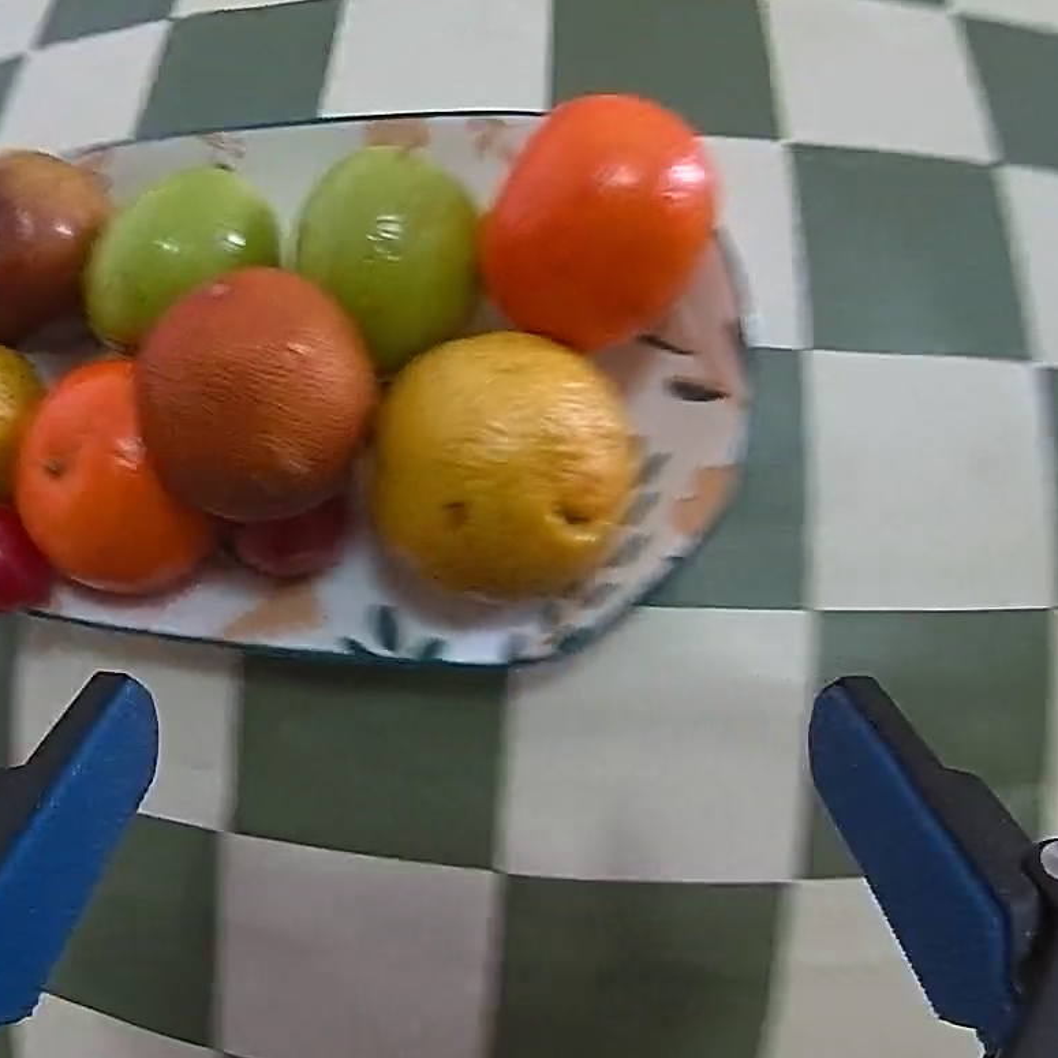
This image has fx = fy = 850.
Prompt: Excluding the object nearer the right edge of the view, which one remains, the brownish-red round fruit at (255, 395) or the bright orange-red fruit at (604, 217)?
Response: The brownish-red round fruit.

Prompt: Moving the brownish-red round fruit at (255, 395) the greatest distance sideways to touch a side border, which border, right or left, would it touch?
Response: Right.

